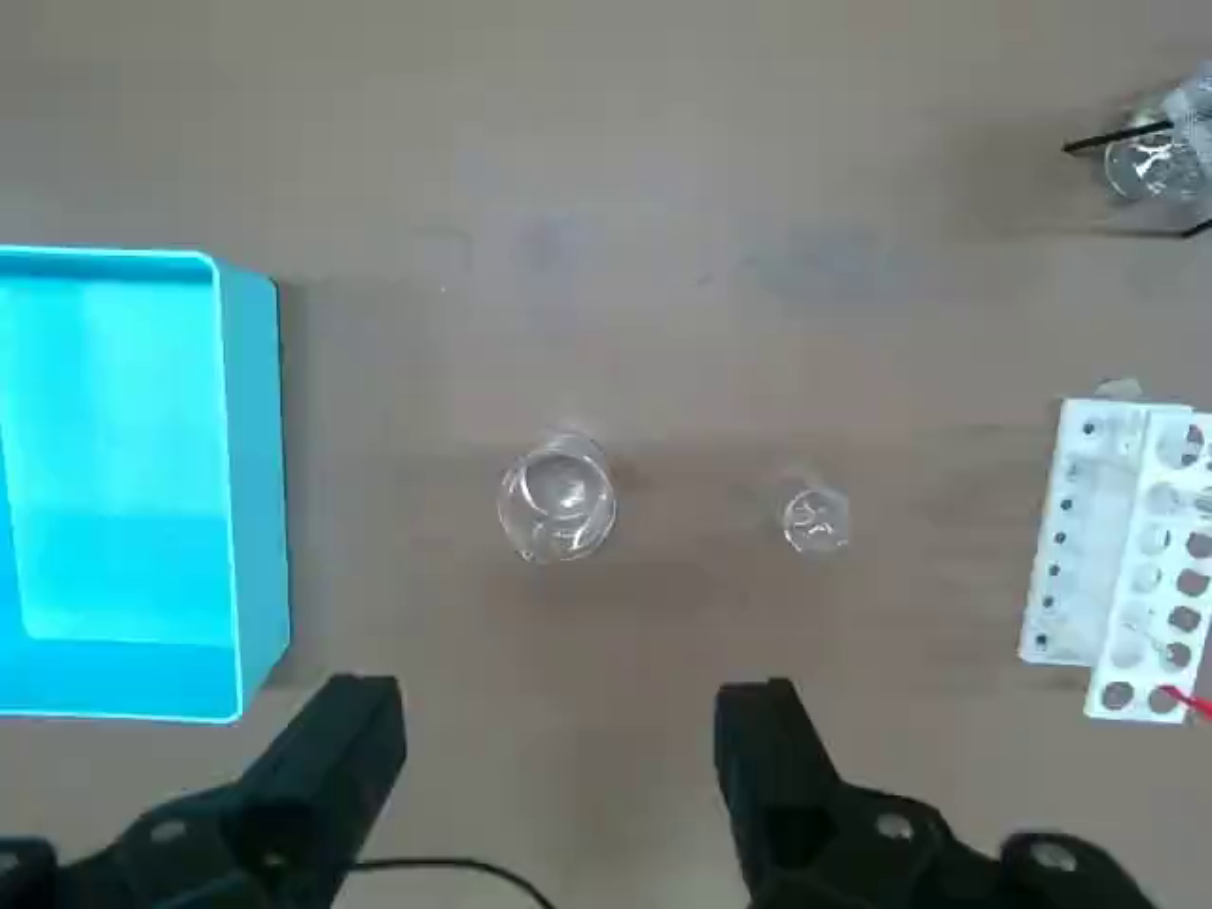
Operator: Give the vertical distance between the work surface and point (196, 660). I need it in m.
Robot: Its height is 0.024 meters.
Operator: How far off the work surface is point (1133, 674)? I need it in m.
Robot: Its height is 0.098 meters.
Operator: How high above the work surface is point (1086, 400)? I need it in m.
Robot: Its height is 0.000 meters.
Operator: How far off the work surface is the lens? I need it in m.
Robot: The camera is at 0.572 meters.
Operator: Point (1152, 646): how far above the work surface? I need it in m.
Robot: It's 0.098 meters up.
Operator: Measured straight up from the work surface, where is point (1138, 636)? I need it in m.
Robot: Its height is 0.097 meters.
